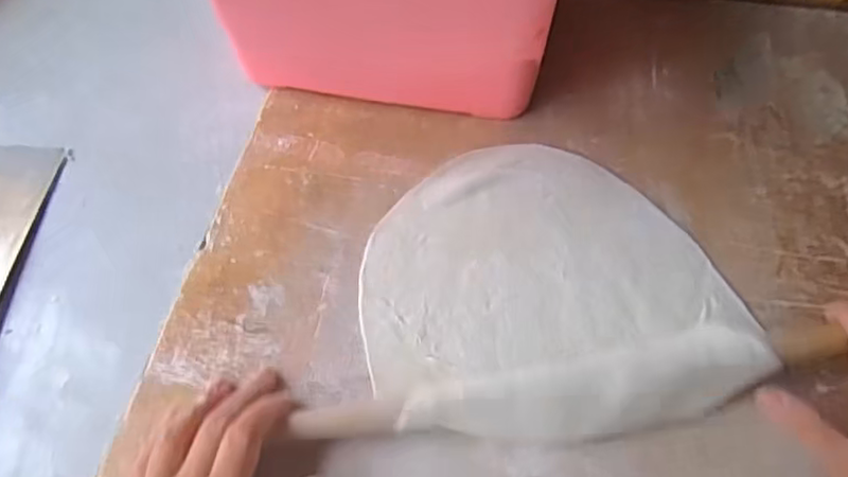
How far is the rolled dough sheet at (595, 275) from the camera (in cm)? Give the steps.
Opposite edges: (359, 323), (761, 325)
Actual span: about 24.5 cm
Apparent span = sqrt((761 - 359)^2 + (325 - 323)^2) = 402 px
Focal length: about 700 px
Distance = focal length * actual span / apparent span = 700 * 24.5 / 402 = 42.7 cm
